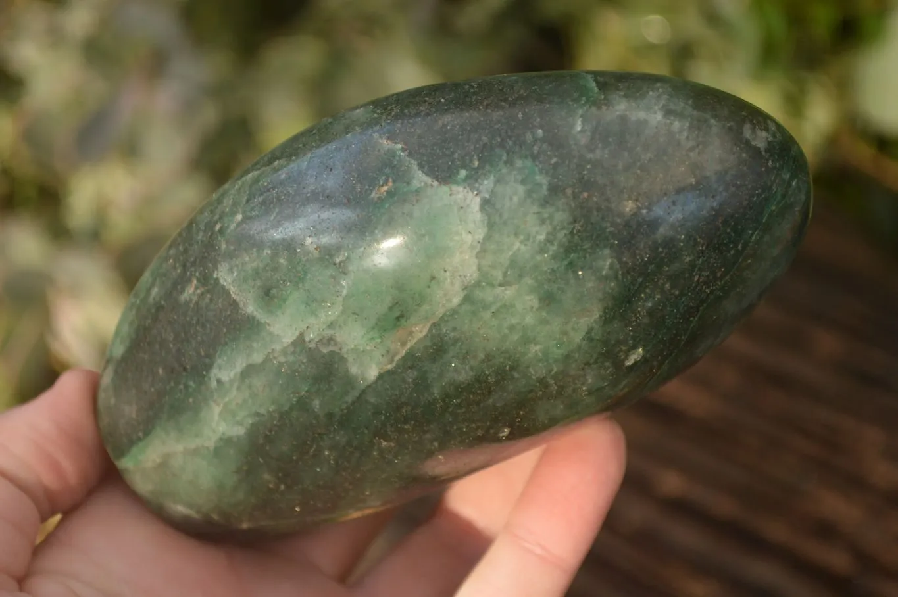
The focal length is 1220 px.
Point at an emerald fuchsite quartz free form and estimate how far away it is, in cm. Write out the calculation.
Pixel: (443, 292)
Edges: (103, 432), (793, 142)
Size in the image = √((793 − 103)² + (432 − 142)²) = 748 px
True size ≈ 12.0 cm
Depth = focal length × true size ÷ size in the image = 1220 × 12.0 ÷ 748 = 19.6 cm
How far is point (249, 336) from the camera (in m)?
0.20
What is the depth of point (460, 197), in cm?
19.1
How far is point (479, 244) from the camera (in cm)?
19.0
